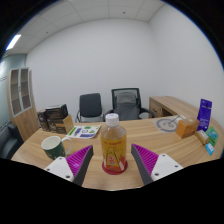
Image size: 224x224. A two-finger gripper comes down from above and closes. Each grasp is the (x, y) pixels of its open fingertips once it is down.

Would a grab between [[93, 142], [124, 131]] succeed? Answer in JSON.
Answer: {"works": false, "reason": "slips"}

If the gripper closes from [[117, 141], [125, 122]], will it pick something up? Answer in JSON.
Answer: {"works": false, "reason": "slips"}

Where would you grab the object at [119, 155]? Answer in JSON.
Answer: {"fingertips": [[98, 132], [126, 124]]}

